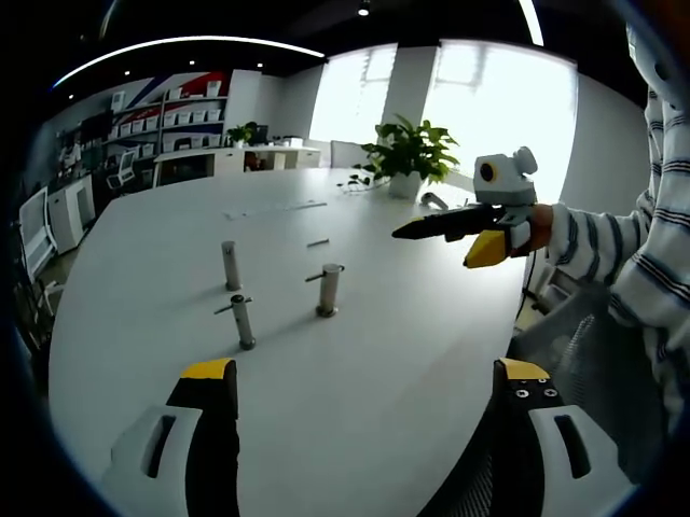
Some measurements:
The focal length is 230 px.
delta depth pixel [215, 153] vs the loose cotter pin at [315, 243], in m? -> approximately 1.587 metres
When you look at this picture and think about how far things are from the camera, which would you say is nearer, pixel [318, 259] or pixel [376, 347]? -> pixel [376, 347]
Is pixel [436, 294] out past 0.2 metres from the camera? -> yes
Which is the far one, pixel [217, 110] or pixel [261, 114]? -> pixel [261, 114]
